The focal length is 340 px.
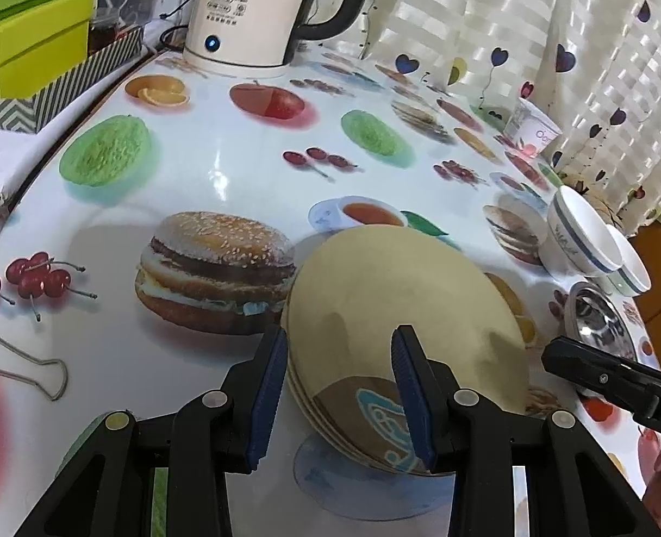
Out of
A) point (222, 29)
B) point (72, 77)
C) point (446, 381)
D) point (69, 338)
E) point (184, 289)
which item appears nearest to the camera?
point (446, 381)

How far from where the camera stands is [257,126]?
28.0 centimetres

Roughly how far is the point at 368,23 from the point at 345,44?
0.061 m

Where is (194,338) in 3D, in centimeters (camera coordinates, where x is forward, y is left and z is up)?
(15.7, 6.9, -3.6)

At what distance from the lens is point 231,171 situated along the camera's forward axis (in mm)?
234

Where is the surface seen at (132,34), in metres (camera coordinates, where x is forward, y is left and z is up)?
(0.275, 0.242, 0.276)

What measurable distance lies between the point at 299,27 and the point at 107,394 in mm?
399

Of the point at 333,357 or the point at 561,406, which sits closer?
the point at 333,357

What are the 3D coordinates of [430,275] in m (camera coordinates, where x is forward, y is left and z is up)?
(0.208, -0.064, -0.005)

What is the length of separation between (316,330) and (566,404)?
0.746 ft

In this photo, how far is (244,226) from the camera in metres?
0.209

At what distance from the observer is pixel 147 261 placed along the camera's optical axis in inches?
6.69

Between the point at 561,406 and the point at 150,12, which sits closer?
the point at 561,406

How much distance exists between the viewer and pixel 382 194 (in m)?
0.280

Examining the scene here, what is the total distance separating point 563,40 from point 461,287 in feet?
2.174

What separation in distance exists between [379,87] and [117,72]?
38.0 cm

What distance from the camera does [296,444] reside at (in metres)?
0.143

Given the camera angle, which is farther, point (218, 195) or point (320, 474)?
point (218, 195)

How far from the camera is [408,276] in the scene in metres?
0.202

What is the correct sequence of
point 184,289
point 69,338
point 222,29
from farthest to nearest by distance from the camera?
point 222,29, point 184,289, point 69,338

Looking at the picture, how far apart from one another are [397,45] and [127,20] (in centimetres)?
47.2

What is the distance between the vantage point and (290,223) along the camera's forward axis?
224mm

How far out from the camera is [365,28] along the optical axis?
49.2cm
